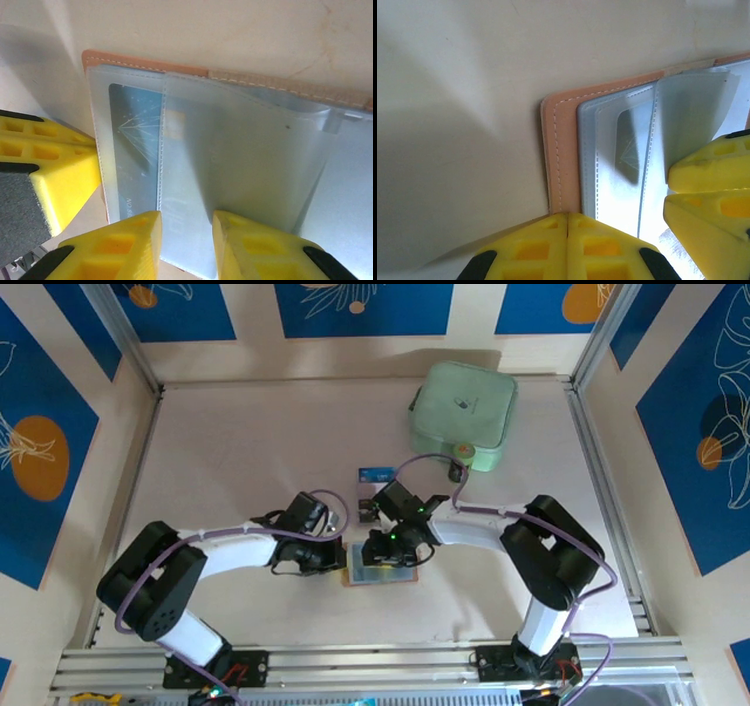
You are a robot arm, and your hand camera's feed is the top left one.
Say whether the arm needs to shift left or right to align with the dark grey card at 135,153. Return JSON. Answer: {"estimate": "left"}
